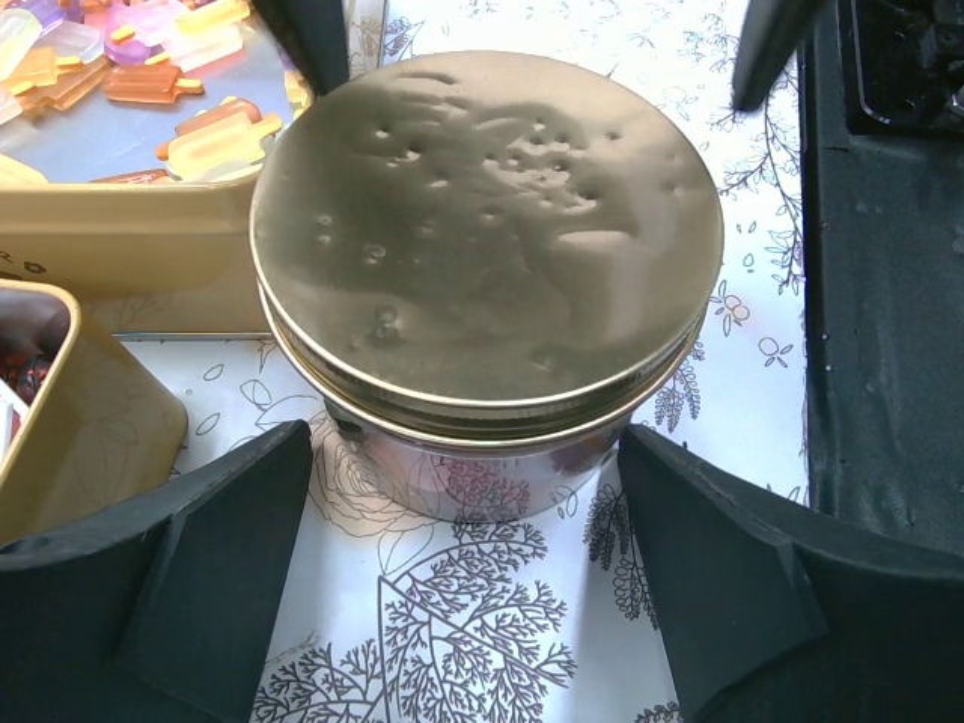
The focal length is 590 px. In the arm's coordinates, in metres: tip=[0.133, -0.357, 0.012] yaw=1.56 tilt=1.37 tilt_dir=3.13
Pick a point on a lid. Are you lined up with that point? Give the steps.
Lid: at (487, 229)
Spot straight below the gripper: (464, 438)
Gap right in the image ≈ 0.004 m
Gap up in the image ≈ 0.011 m
Image right, in the arm's axes = (cos(yaw), sin(yaw)) = (cos(1.56), sin(1.56)) = (0.011, 1.000)
Image up, in the arm's axes = (-sin(yaw), cos(yaw)) = (-1.000, 0.011)
Move = gap right · image right + gap up · image up = 0.004 · (0.011, 1.000) + 0.011 · (-1.000, 0.011) = (-0.011, 0.004) m
Goal = tip + move = (0.133, -0.357) + (-0.011, 0.004) = (0.122, -0.353) m
Distance to move = √((-0.011)² + 0.004²) = 0.012 m
Lined up (within 0.02 m)? 0.012 < 0.02, so yes
